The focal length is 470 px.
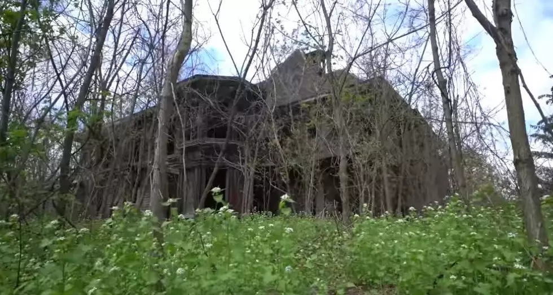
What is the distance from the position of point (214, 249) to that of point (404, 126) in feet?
42.1

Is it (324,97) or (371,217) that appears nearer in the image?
(371,217)

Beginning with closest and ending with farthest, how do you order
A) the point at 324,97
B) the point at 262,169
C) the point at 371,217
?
the point at 371,217
the point at 324,97
the point at 262,169

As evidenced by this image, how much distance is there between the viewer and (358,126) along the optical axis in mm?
13789

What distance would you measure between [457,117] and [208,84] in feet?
27.8

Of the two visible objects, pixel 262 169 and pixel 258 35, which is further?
pixel 262 169

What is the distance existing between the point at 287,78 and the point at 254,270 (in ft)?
39.3

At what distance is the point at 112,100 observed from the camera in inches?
304

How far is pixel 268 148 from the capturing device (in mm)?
15867

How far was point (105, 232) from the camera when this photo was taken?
17.6 ft

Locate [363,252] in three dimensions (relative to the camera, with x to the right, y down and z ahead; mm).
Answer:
(826, 1004, 4441)

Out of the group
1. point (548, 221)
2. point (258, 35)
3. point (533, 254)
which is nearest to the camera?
point (533, 254)

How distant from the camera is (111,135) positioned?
10.7 meters

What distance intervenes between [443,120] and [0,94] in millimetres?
9252

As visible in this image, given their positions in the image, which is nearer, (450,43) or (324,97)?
(450,43)

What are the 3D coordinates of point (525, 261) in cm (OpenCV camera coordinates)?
(173, 79, 324)

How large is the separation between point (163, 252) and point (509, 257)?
92.9 inches

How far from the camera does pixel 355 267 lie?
4.43 metres

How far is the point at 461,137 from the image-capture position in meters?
11.4

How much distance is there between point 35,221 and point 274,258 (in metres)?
3.42

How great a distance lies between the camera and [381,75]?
515 inches

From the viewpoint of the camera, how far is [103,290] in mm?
2613

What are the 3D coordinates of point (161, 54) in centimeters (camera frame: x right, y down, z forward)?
(-256, -207, 1038)
